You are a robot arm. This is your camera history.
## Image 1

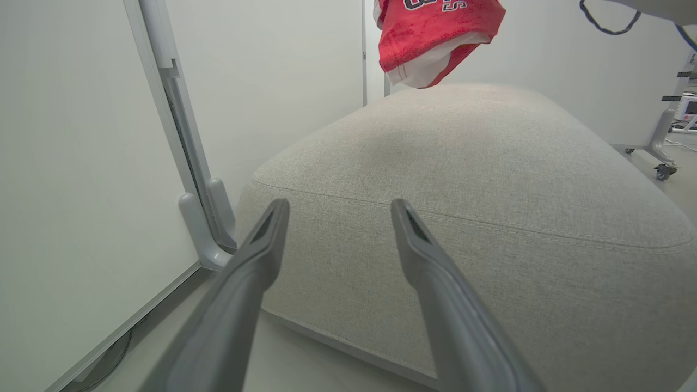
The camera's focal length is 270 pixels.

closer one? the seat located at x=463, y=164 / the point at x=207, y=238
seat located at x=463, y=164
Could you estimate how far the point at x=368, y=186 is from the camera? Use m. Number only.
0.320
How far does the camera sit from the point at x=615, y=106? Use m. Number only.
0.961
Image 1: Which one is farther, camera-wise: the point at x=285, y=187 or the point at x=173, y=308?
point at x=173, y=308
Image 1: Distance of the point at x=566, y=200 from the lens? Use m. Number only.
0.256
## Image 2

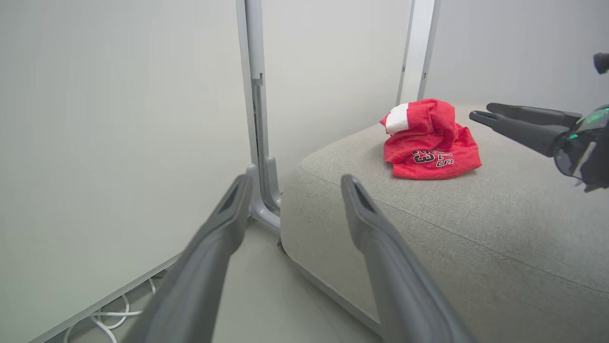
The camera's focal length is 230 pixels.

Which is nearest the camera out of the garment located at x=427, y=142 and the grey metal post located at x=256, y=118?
garment
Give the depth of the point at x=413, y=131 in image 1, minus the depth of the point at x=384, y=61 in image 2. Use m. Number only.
-0.781
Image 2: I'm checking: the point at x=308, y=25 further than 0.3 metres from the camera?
yes
